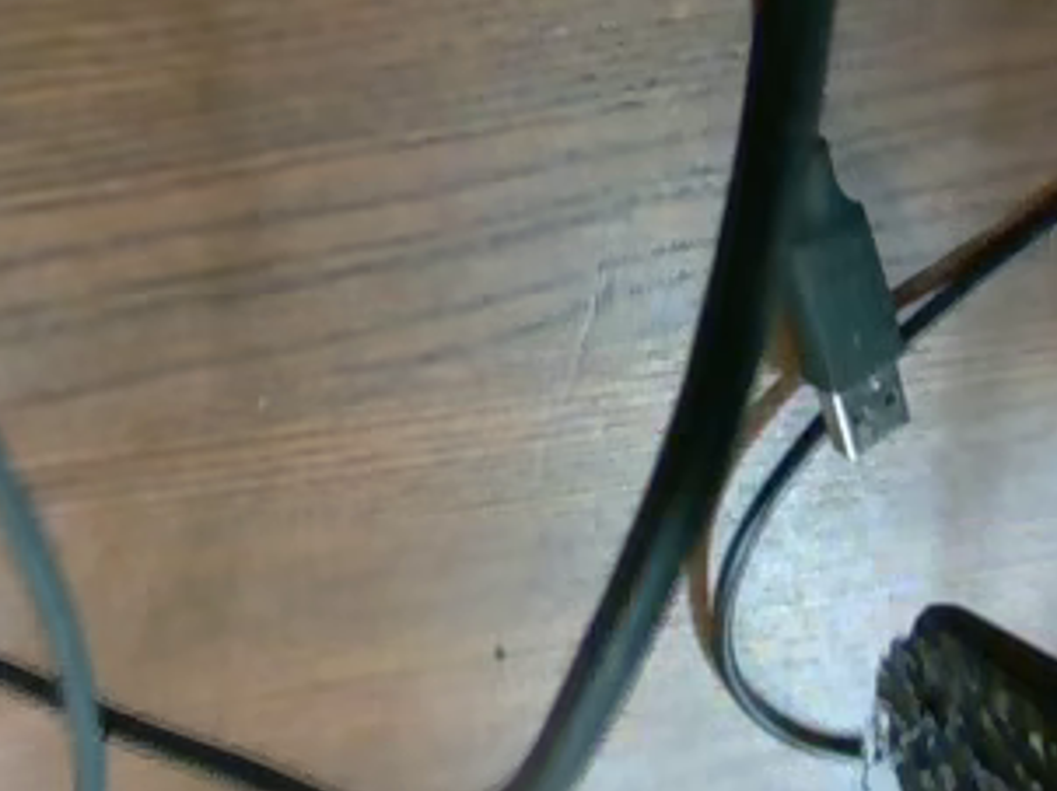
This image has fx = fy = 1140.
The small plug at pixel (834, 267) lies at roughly 16.6 centimetres from the camera.
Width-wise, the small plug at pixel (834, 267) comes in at 1.5 centimetres.
